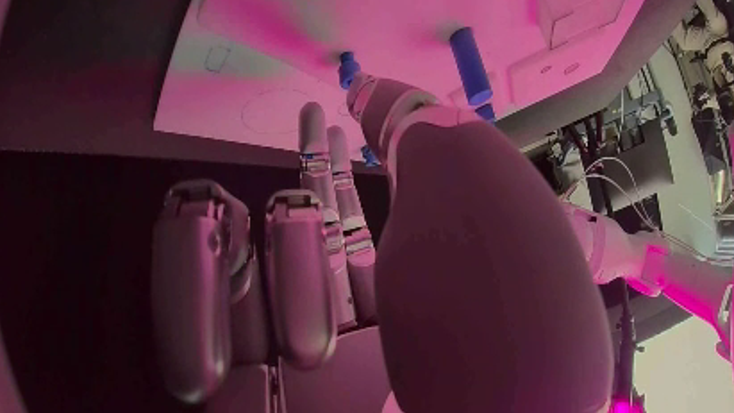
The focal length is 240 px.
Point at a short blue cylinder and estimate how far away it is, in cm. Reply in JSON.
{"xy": [477, 86], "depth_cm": 12.8}
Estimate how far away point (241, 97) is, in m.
0.144
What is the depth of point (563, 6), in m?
0.123
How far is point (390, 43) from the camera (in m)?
0.147
